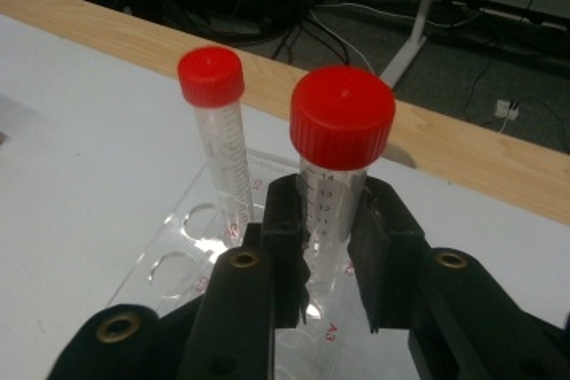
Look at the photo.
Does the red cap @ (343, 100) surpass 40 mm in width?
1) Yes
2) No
2)
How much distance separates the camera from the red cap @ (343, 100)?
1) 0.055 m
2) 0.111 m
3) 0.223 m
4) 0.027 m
1)
